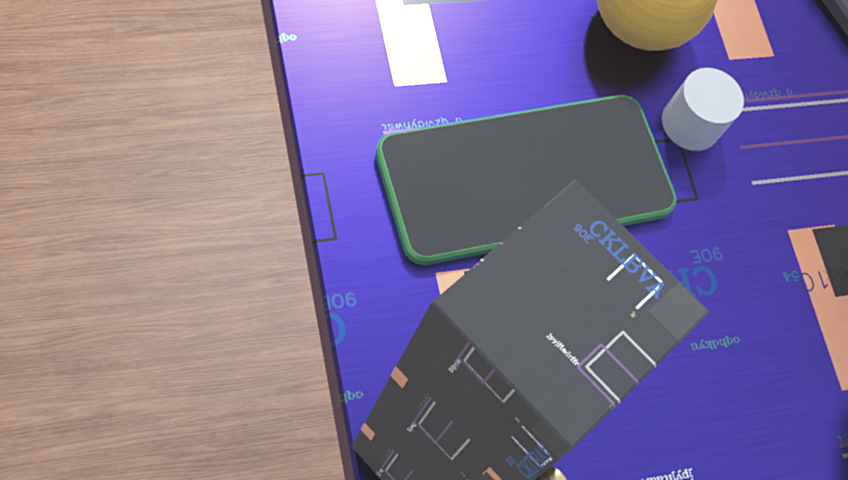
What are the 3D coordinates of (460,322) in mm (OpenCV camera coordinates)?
(11, 26, 368)

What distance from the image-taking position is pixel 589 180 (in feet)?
1.99

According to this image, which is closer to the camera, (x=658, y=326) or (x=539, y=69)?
(x=658, y=326)

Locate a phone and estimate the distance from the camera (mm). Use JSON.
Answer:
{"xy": [517, 173], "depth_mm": 600}

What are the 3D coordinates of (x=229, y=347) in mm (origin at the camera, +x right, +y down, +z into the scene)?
(-222, 123, 1355)

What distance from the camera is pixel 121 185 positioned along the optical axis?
4.623 feet

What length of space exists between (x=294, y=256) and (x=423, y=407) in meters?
0.99

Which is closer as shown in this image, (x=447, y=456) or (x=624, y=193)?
(x=447, y=456)

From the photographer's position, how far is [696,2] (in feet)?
2.01

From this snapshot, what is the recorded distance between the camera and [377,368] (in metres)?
0.55

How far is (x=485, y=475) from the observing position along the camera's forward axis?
42.8 cm

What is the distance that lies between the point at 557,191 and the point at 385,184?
0.09 metres

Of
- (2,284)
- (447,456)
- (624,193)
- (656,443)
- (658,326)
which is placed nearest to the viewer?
(658,326)

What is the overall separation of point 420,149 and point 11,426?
846 millimetres

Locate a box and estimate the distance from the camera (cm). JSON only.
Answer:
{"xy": [528, 350], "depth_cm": 36.9}

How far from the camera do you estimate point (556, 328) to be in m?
0.37

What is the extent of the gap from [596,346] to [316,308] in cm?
23.6

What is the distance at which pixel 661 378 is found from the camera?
22.80 inches

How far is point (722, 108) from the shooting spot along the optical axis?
61.3 cm
